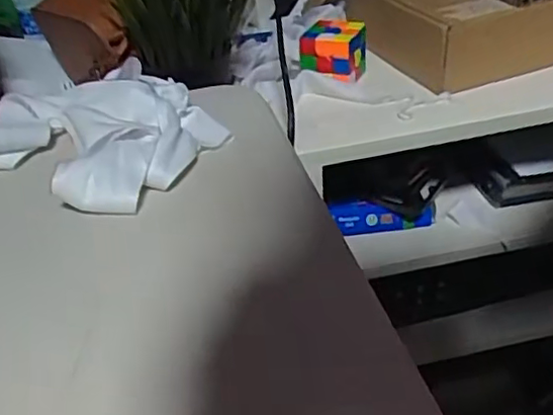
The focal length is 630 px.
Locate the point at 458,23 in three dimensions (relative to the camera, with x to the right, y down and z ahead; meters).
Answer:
(0.173, -0.175, 0.607)

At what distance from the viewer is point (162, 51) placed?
55.3 centimetres

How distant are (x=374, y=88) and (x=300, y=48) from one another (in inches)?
3.52

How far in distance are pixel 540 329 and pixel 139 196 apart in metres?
0.658

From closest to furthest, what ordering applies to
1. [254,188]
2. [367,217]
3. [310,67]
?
1. [254,188]
2. [310,67]
3. [367,217]

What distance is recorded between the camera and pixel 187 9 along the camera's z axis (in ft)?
1.773

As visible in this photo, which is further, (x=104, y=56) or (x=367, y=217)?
(x=367, y=217)

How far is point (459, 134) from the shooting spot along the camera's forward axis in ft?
1.998

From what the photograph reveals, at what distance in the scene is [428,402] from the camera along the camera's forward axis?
231 millimetres

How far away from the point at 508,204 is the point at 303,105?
0.958 feet

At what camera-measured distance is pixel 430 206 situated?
2.384ft

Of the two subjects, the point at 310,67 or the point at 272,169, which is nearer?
the point at 272,169

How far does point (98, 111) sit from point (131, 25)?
0.609 feet

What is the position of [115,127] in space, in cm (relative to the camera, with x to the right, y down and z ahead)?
(-9.4, -4.7, 36.4)

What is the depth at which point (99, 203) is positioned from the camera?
337 millimetres

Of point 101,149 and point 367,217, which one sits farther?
point 367,217

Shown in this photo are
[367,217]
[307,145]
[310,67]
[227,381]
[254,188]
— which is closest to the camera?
[227,381]

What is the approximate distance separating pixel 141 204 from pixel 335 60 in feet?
1.209

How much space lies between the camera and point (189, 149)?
372mm

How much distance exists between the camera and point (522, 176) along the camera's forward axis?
0.749 metres

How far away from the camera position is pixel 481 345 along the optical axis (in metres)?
0.814

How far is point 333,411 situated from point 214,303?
74mm

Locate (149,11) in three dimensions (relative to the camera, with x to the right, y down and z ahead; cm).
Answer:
(-10.7, -16.5, 52.6)
